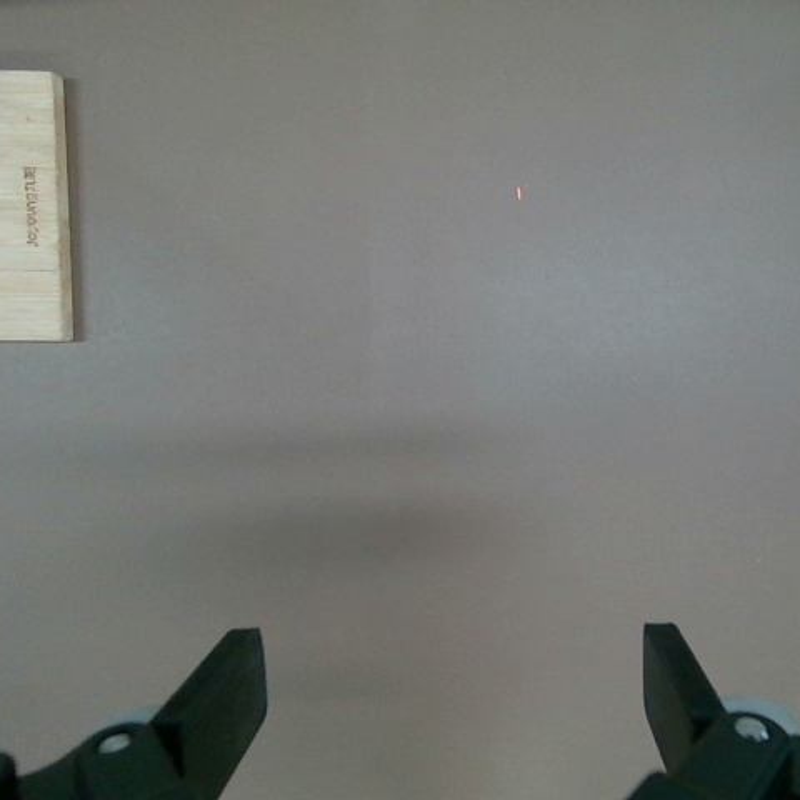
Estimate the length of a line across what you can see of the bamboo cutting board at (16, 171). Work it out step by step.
Real size ≈ 23.9 cm
Opposite edges: (16, 72), (16, 339)
Size in pixels = 339 - 72 = 267 px
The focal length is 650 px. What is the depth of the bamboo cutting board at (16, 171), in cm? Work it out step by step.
Distance = focal length * real size / size in pixels = 650 * 23.9 / 267 = 58.2 cm
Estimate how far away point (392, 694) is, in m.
0.626
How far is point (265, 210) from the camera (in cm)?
59.6
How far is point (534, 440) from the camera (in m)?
0.609
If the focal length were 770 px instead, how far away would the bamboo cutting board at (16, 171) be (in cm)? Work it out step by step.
Distance = focal length * real size / size in pixels = 770 * 23.9 / 267 = 68.9 cm
